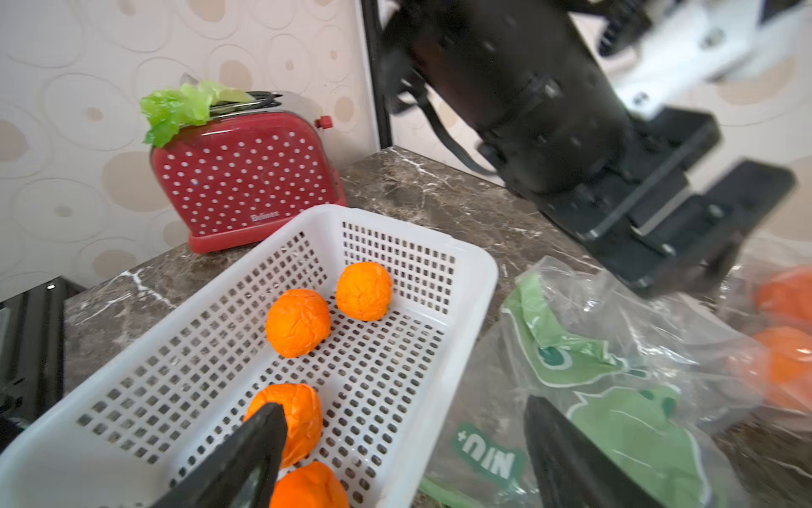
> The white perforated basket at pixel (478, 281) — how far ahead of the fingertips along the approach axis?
Close to 19.2 cm.
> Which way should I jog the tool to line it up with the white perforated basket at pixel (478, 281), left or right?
Right for the white perforated basket at pixel (478, 281).
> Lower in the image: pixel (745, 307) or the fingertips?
In the image, the fingertips appear lower than pixel (745, 307).
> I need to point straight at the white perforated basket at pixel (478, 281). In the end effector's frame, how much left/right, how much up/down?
It's 7.5 cm right and 7.0 cm down.
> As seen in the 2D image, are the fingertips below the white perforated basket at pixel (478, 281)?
Yes.
